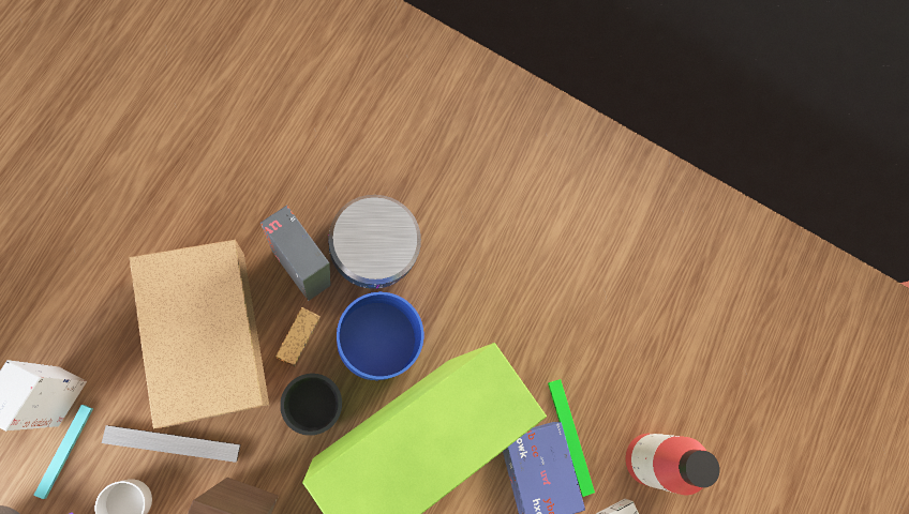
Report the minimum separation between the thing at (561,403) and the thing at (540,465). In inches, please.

0.2

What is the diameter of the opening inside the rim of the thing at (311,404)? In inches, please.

1.8

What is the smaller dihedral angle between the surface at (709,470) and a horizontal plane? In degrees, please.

0

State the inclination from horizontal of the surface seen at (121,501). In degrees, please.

0

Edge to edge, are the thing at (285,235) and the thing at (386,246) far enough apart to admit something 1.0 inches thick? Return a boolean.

False

